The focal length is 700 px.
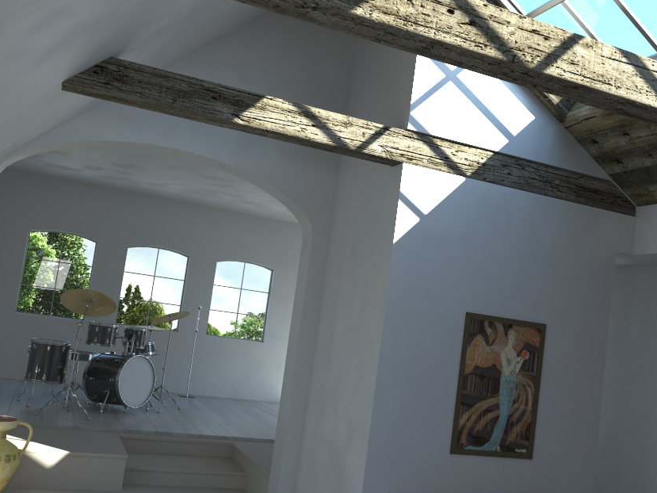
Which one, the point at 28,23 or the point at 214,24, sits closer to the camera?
the point at 28,23

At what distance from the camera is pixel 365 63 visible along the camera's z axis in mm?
6148

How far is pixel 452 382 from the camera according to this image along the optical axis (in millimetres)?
5172

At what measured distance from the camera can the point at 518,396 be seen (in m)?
5.38

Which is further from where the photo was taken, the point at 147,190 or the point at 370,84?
the point at 147,190

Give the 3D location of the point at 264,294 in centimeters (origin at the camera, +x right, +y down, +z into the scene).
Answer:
(-105, 78, 1145)

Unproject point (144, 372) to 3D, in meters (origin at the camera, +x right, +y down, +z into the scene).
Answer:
(-2.22, 1.53, 8.46)

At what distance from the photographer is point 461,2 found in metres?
3.04

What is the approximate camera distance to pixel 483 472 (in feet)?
17.2

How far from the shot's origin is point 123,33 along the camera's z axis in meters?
4.10

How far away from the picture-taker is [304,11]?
9.47 ft

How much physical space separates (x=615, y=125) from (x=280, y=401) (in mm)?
3570

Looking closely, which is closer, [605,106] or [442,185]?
[605,106]

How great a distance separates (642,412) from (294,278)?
639 cm

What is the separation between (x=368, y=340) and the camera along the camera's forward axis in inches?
203

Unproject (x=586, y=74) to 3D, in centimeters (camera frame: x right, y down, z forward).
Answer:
(119, -80, 327)

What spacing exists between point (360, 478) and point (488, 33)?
10.4 ft

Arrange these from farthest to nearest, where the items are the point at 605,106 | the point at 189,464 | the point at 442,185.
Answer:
1. the point at 189,464
2. the point at 442,185
3. the point at 605,106

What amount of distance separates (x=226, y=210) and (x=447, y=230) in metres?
6.48

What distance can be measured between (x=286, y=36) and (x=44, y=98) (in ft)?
8.01

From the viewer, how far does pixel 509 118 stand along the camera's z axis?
5.49 metres

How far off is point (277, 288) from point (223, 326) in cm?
107

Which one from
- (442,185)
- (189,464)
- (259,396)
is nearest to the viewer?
(442,185)
